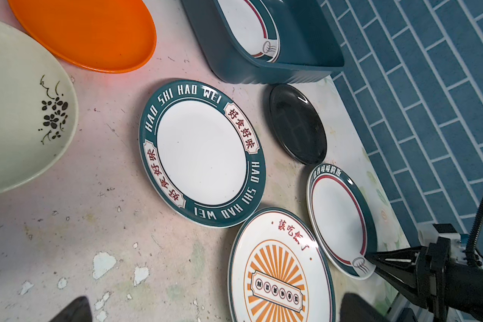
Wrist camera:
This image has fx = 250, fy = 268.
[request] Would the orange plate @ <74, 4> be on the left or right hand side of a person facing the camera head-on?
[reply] right
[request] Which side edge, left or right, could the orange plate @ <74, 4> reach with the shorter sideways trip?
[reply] left
